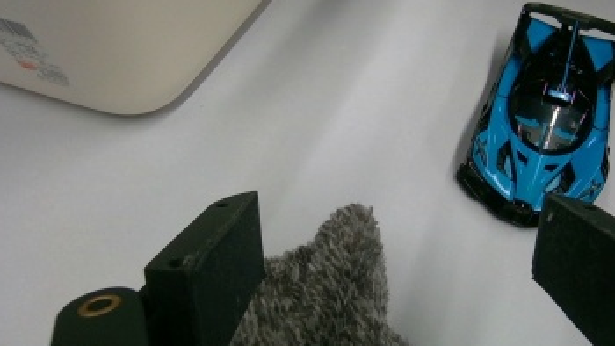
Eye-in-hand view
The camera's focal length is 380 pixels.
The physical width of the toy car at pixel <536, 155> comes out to 6 cm.
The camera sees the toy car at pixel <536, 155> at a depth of 19 cm.
